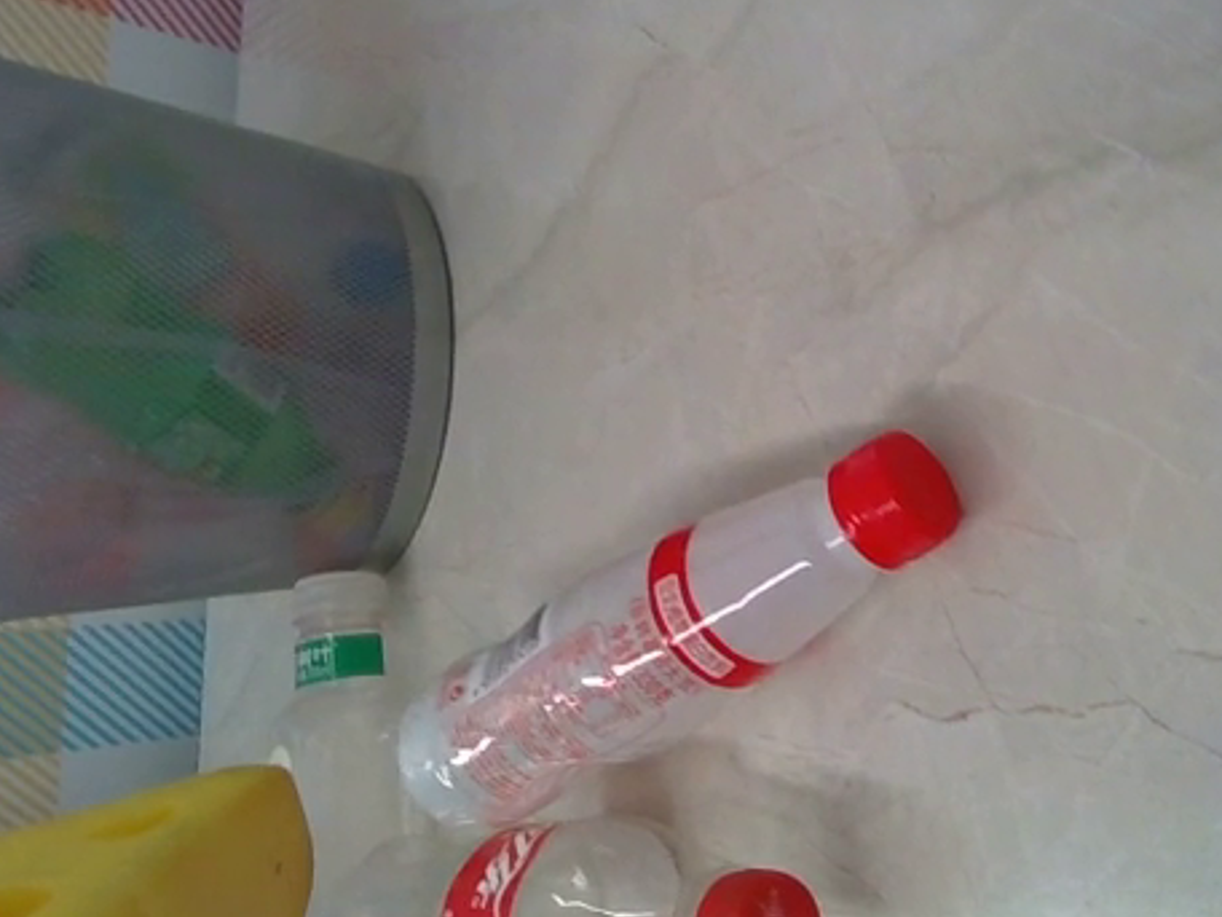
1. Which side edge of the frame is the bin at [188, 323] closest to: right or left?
left
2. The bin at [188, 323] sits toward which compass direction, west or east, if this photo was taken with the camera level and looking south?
east
